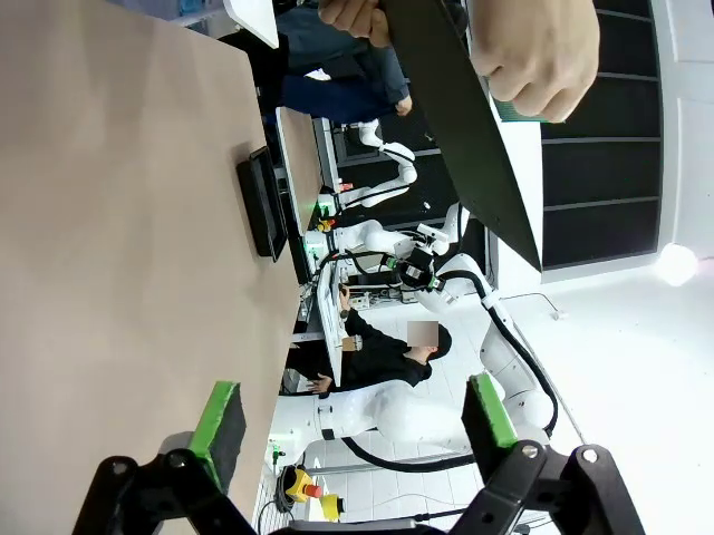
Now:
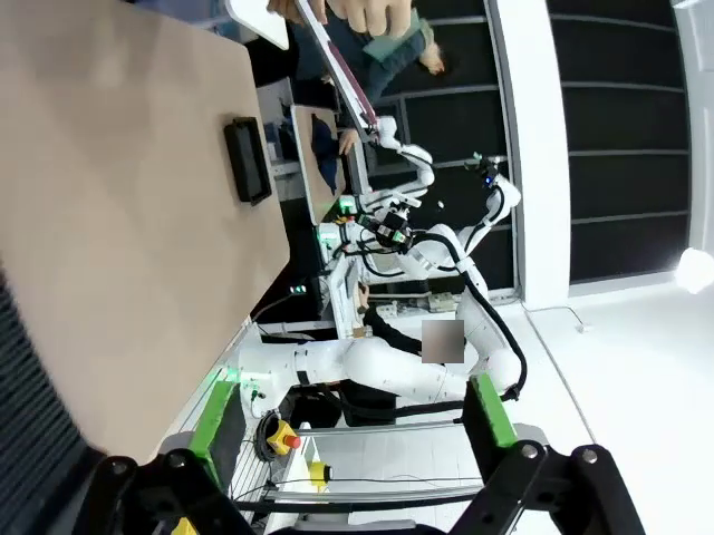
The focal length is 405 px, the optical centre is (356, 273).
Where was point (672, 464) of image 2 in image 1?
[656, 451]
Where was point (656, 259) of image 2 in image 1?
[628, 244]
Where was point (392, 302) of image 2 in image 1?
[364, 293]
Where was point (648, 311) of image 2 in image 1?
[622, 297]
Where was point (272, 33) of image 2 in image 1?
[263, 30]
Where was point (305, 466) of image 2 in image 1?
[319, 506]
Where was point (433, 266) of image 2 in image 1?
[455, 300]
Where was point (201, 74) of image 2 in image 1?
[208, 97]
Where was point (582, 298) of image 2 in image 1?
[555, 284]
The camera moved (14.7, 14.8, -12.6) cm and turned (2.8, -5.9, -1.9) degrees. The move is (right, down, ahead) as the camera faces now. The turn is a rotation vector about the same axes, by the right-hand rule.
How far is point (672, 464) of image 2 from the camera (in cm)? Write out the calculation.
Same point in image 1: (656, 451)
Lens distortion: too large to triangulate
Depth ≈ 214.1 cm
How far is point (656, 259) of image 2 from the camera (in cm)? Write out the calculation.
Same point in image 1: (628, 244)
Lens distortion: too large to triangulate
Depth ≈ 457.9 cm
